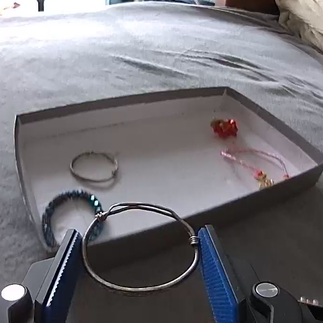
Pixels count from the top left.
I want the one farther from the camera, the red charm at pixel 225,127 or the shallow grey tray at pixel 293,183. red charm
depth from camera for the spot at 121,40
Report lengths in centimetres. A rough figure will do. 66
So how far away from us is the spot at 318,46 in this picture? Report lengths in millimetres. 966
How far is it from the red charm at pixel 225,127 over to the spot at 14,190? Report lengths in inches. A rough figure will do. 10
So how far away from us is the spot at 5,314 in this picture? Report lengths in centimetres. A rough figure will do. 6
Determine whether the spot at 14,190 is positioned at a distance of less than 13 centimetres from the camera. No
